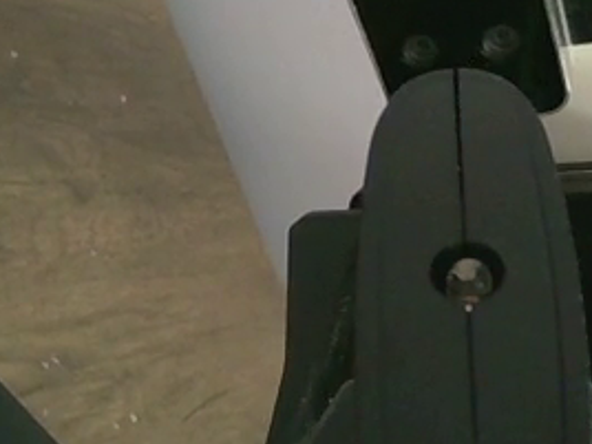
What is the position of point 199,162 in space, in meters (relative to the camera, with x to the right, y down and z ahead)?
(-0.078, -0.051, 0.749)

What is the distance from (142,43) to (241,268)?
0.205m

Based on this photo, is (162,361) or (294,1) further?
(294,1)

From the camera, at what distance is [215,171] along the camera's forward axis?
76.9cm

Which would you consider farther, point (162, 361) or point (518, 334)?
point (162, 361)

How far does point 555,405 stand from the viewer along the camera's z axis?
70 millimetres

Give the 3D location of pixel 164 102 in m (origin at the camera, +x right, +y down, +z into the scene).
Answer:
(-0.105, -0.099, 0.733)

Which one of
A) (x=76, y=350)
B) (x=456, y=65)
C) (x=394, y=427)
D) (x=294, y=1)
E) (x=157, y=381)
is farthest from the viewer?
(x=294, y=1)

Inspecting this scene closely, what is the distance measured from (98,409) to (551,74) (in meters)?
0.383

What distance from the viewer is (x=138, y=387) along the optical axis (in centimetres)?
54.4

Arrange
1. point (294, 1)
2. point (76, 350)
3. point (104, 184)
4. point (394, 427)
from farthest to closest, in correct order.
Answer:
point (294, 1), point (104, 184), point (76, 350), point (394, 427)

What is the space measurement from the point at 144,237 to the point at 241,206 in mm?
177

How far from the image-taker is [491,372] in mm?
73

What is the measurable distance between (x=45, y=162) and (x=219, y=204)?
0.715 feet

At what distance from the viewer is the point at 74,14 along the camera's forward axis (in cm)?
65.7

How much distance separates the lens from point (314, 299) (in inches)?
7.20

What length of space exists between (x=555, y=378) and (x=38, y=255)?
0.466 m

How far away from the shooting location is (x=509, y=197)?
0.275 feet

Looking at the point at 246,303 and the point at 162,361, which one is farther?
the point at 246,303

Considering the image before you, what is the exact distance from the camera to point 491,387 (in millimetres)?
72

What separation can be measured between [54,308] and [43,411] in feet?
0.203

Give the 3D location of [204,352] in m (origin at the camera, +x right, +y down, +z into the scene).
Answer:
(-0.060, 0.087, 0.630)

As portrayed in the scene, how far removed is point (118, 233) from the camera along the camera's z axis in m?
0.591
